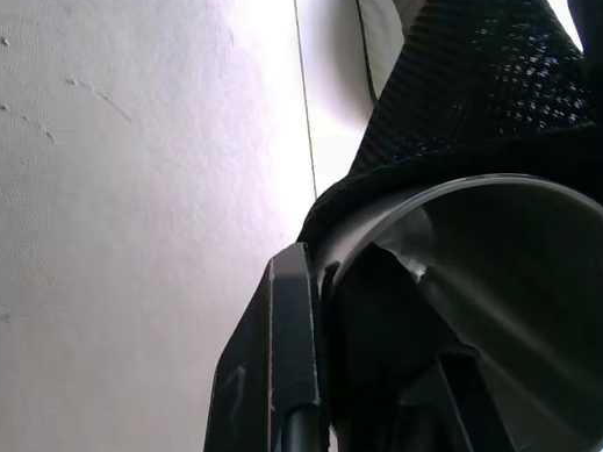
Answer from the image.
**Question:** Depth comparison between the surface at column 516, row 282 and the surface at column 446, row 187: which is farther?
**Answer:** The surface at column 516, row 282

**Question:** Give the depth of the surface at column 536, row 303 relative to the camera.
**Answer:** About 10 cm

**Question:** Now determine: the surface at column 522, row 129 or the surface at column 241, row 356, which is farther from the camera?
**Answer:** The surface at column 522, row 129

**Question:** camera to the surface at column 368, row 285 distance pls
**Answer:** About 7 cm

